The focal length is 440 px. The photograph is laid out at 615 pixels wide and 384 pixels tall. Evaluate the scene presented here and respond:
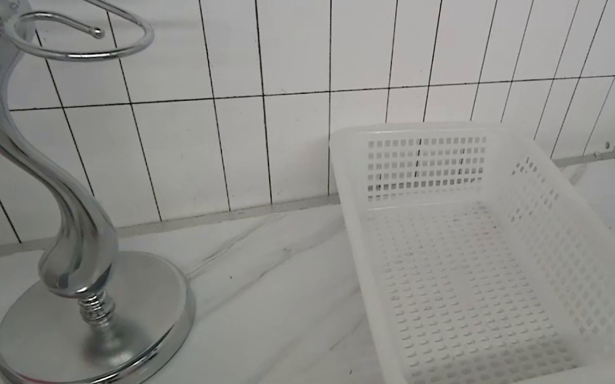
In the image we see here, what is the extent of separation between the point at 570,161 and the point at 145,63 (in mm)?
632

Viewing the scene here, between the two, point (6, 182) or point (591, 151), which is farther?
point (591, 151)

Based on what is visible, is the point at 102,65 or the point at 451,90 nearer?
the point at 102,65

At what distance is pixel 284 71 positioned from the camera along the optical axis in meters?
0.515

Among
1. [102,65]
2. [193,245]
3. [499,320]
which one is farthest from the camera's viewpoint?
[193,245]

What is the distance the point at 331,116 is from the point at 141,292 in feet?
0.884

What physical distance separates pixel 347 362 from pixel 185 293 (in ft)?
0.551

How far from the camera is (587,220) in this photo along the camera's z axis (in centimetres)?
40.2

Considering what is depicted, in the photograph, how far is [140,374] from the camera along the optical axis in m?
0.414

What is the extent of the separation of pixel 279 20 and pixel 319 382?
339 millimetres

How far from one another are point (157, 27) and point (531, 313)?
46.4 centimetres

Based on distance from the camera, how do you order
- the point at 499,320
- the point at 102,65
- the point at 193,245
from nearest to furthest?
the point at 499,320, the point at 102,65, the point at 193,245

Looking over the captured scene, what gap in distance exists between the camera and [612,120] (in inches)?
26.16

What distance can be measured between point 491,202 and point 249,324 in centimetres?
33.8

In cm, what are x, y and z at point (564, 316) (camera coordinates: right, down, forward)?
(27.3, 12.6, 42.1)

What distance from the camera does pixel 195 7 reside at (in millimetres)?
465

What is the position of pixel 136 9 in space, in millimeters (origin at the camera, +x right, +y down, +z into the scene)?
(-148, -157, 459)

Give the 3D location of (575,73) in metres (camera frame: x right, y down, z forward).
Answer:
(0.404, -0.170, 0.592)

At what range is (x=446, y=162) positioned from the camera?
552 mm

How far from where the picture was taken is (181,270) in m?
0.503

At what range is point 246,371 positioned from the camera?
416 mm

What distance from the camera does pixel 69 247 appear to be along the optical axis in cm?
39.4
